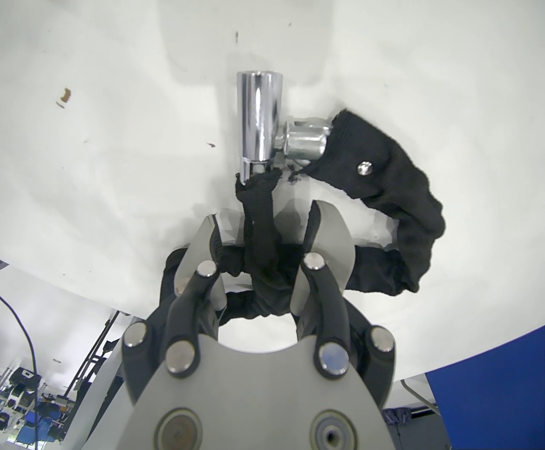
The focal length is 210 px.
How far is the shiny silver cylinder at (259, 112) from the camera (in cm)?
8.3
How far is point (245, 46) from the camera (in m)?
0.082
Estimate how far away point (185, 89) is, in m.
0.093
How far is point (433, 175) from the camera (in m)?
0.112
